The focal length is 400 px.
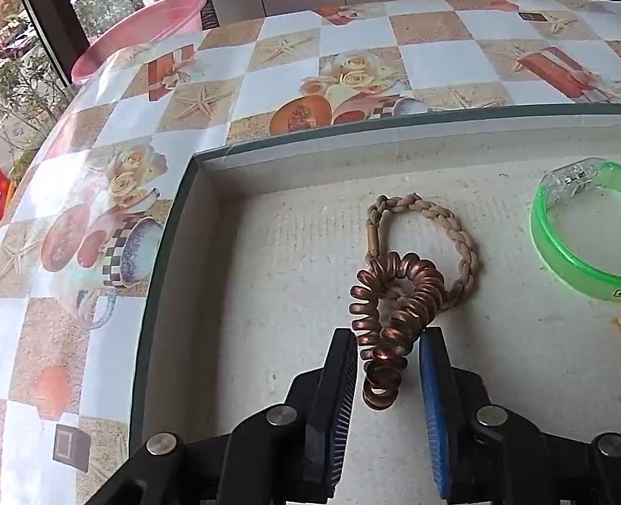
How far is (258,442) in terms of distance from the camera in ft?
0.231

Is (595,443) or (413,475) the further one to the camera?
(413,475)

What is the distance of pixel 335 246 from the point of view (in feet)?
0.590

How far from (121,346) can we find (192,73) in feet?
0.814

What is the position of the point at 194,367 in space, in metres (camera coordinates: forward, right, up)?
(0.159, -0.050, -0.048)

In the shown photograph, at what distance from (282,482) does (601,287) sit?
137 millimetres

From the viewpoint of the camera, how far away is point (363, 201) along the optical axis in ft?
0.626

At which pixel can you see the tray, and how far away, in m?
(578, 377), 0.118 m

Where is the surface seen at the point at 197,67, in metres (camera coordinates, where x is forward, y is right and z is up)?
(0.326, -0.111, 0.165)

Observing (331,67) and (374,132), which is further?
(331,67)

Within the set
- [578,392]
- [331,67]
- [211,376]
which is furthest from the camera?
[331,67]

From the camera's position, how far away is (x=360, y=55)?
0.280m

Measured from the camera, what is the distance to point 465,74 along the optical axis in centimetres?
24.0

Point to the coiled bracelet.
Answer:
(395, 307)

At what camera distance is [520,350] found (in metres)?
0.131

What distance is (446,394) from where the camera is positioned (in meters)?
0.081

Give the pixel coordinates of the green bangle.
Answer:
[607, 228]

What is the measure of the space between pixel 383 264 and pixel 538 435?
0.318 feet

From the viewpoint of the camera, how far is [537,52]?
0.243m

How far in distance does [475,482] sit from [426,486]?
0.068m
